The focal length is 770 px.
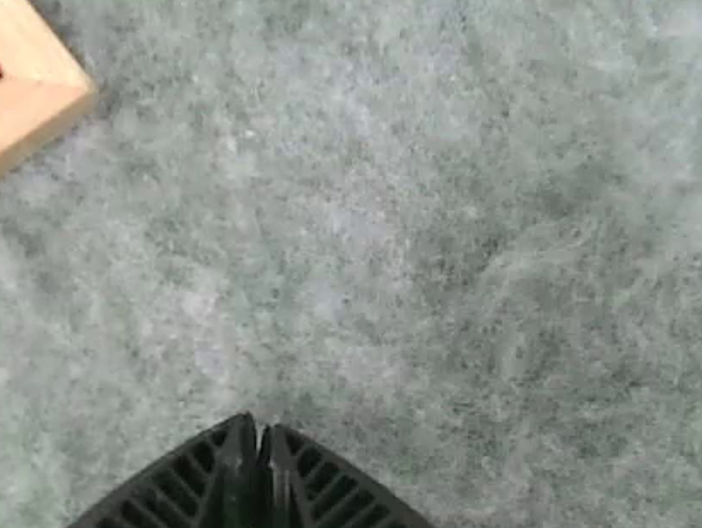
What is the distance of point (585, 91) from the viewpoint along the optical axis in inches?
6.34

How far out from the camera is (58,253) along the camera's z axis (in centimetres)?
13.0

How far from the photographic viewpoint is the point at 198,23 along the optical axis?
5.62 inches

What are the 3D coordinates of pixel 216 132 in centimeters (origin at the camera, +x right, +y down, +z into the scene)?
(-2.4, -2.4, 14.1)

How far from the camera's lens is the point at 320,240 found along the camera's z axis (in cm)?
14.3

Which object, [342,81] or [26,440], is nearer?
[26,440]

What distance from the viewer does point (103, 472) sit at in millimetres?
127

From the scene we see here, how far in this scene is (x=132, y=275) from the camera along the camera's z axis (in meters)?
0.133

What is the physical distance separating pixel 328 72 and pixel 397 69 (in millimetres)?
14

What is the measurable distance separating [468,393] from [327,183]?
0.048 m

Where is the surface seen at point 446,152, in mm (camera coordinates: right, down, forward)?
(18, -21, 152)

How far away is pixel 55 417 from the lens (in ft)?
0.413

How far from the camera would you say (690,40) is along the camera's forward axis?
0.169m

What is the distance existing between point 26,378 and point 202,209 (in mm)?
42

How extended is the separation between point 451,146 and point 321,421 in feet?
0.193

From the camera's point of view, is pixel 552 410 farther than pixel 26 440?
Yes

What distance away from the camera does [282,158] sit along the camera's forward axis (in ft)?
0.470

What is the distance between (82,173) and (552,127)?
0.091 meters

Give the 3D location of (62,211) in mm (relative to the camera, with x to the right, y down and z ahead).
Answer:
(-49, -9, 131)

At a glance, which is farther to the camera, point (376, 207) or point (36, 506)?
point (376, 207)
